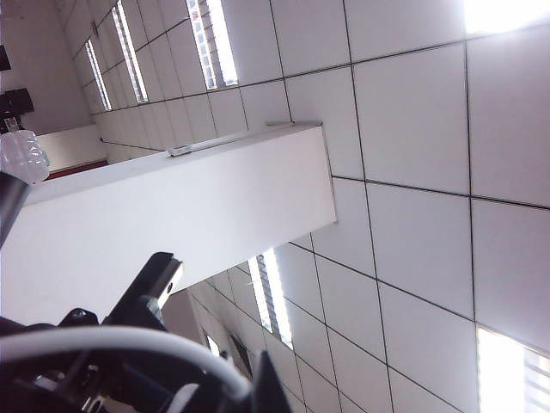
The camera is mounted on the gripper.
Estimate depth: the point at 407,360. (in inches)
Looks like 83.4 inches.

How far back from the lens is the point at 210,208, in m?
It's roughly 1.780 metres from the lens.

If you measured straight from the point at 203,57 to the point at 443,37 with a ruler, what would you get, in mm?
It comes to 1932 millimetres.

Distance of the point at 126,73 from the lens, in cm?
Estimated at 421.2 centimetres.

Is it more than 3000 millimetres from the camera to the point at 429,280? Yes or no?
no

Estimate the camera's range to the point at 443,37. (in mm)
Around 1395 millimetres.

